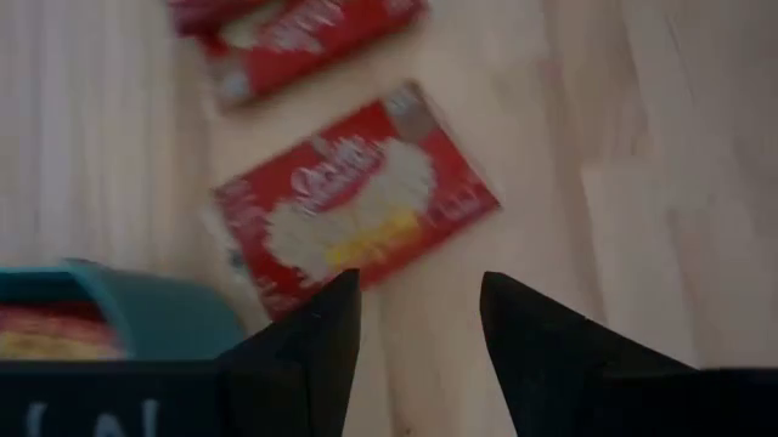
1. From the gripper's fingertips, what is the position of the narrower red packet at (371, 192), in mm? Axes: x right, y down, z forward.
-23, -38, 146
